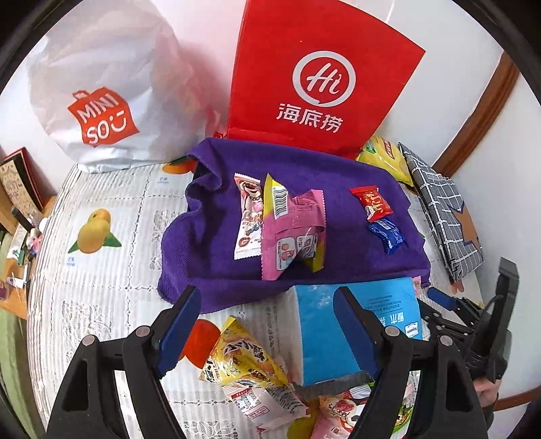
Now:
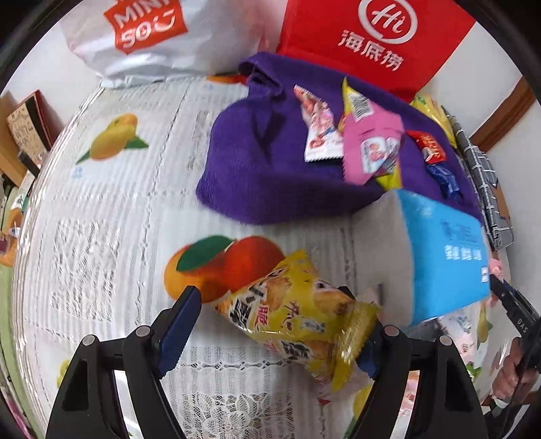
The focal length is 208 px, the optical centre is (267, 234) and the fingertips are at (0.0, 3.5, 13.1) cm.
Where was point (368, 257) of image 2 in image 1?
[284, 332]
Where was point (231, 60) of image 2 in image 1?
[182, 148]
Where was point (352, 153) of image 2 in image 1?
[268, 253]
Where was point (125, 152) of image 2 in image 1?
[105, 248]
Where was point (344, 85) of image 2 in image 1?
[268, 178]
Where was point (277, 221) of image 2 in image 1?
[216, 309]
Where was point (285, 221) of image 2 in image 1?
[220, 309]
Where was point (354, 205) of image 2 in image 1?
[274, 292]
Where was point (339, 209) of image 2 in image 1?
[260, 297]
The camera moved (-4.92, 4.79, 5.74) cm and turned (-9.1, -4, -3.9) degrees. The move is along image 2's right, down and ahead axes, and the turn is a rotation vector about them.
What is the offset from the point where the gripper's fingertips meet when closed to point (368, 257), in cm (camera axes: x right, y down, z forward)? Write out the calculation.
Same point in image 1: (284, 332)
Lens distortion: too large to triangulate
Depth by eye ≈ 13.8 cm
Right of the camera ≈ 7.4 cm
Down from the camera ≈ 1.7 cm
From the fingertips = (right, down, depth) − fingertips = (7.4, 1.7, 13.8) − (0.0, 3.5, 13.1) = (7.4, -1.8, 0.7) cm
Between the fingers? no
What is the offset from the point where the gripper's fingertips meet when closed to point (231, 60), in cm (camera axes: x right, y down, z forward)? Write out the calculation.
Same point in image 1: (182, 148)
Lens distortion: too large to triangulate
Depth by eye ≈ 19.0 cm
Right of the camera ≈ -4.5 cm
Down from the camera ≈ -21.8 cm
From the fingertips = (right, down, depth) − fingertips = (-4.5, -21.8, 19.0) − (0.0, 3.5, 13.1) = (-4.5, -25.3, 5.9) cm
Between the fingers? no
